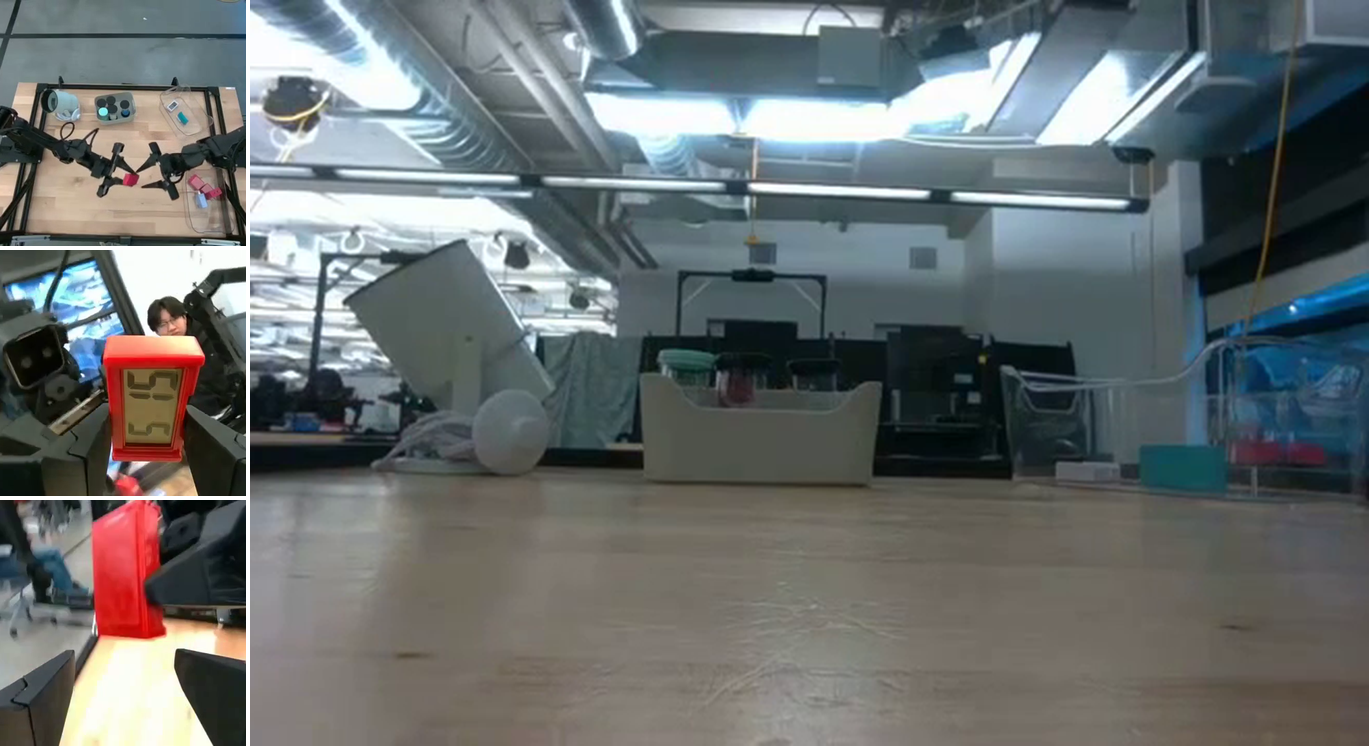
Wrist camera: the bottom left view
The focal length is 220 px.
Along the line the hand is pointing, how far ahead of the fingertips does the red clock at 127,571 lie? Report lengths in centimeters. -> 0.7 centimeters
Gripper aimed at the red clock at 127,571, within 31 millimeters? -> no
